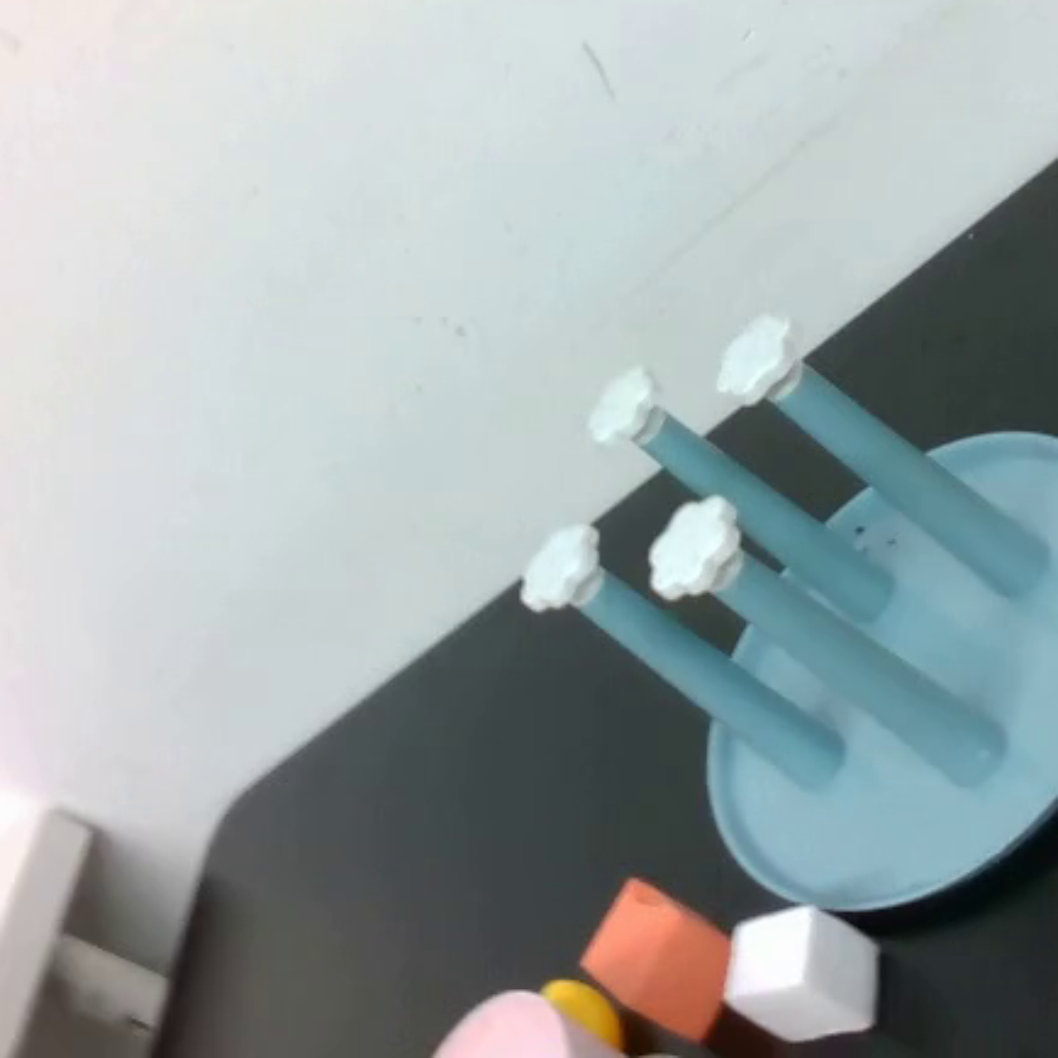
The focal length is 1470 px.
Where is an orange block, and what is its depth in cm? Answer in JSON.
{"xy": [659, 959], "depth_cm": 43.5}
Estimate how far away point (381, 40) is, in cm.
53.3
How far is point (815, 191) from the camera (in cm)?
58.0
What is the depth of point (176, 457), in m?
0.666
